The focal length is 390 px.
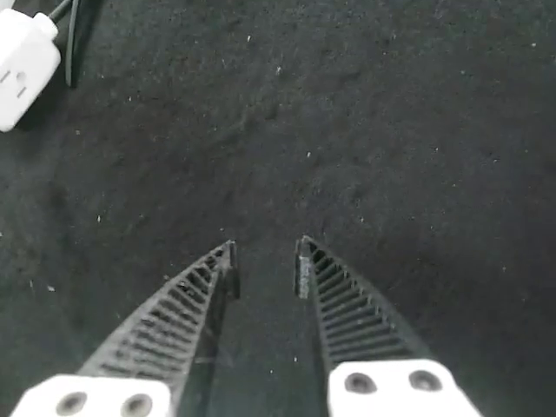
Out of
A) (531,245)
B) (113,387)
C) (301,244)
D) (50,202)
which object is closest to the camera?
(113,387)

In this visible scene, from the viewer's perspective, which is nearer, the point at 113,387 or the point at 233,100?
the point at 113,387

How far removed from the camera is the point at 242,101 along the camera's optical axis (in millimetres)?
194

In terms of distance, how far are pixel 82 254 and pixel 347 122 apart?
142mm

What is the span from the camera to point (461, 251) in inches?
6.92

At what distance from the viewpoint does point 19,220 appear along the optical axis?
19.5cm

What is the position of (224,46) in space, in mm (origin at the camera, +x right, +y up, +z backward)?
(-25, 79, -200)

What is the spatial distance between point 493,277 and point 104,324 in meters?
0.18

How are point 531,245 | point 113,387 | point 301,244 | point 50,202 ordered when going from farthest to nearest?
point 50,202
point 531,245
point 301,244
point 113,387

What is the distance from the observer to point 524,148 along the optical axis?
180 millimetres

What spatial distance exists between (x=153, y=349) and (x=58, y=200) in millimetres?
137

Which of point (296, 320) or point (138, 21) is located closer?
point (296, 320)

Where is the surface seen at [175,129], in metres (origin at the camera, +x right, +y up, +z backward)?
(-0.049, 0.036, -0.195)

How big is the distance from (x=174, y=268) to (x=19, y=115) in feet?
0.35

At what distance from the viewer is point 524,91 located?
7.24 inches

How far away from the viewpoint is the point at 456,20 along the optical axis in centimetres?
19.2

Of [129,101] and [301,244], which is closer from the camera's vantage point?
[301,244]

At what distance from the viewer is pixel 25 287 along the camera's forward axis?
0.19m

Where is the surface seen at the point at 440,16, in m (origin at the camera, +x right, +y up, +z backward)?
(0.081, 0.091, -0.193)

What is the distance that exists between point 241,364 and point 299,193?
0.08 metres

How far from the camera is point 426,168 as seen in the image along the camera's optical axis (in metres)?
0.18

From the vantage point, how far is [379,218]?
0.593 feet

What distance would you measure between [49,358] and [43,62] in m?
0.14
